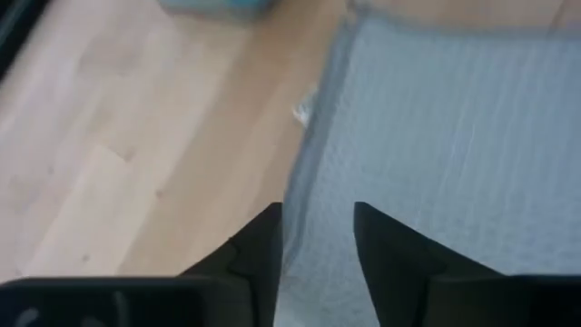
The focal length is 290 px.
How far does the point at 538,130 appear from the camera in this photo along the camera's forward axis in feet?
0.490

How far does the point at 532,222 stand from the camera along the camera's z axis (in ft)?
0.463

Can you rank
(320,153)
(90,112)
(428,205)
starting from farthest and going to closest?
(90,112)
(320,153)
(428,205)

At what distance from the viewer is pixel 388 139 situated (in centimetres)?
17.4

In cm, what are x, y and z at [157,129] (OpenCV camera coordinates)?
(-11.1, -3.0, 24.0)

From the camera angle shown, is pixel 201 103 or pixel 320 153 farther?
pixel 201 103

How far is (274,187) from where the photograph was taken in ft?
0.631

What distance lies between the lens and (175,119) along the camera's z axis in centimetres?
23.6

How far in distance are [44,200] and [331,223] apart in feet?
0.884

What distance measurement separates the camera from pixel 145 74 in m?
0.262

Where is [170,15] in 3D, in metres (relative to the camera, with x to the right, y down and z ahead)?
(-0.114, -0.139, 0.270)

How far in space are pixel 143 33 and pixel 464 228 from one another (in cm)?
30.7

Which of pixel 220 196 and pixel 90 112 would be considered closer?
pixel 220 196

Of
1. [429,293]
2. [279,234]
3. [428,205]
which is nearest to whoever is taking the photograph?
[429,293]

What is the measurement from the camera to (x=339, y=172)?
0.591 ft

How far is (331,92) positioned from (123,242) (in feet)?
0.632

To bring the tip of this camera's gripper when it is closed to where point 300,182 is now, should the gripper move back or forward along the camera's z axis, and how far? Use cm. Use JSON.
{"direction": "forward", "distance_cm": 7.7}

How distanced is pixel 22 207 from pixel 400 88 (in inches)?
13.71

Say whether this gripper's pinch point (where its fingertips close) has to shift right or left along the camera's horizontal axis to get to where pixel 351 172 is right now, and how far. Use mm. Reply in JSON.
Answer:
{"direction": "right", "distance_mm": 25}

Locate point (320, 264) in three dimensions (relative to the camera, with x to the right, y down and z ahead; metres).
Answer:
(0.016, 0.057, 0.171)

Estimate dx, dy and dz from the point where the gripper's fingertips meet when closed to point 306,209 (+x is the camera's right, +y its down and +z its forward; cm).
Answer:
(-0.2, 0.8, 7.2)

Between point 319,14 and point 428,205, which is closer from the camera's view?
point 428,205

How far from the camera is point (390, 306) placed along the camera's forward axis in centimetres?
7.6

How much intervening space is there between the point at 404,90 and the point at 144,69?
223 millimetres

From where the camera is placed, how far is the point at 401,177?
6.57 inches

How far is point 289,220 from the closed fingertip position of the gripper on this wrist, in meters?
0.076

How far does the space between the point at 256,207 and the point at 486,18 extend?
7.11 inches
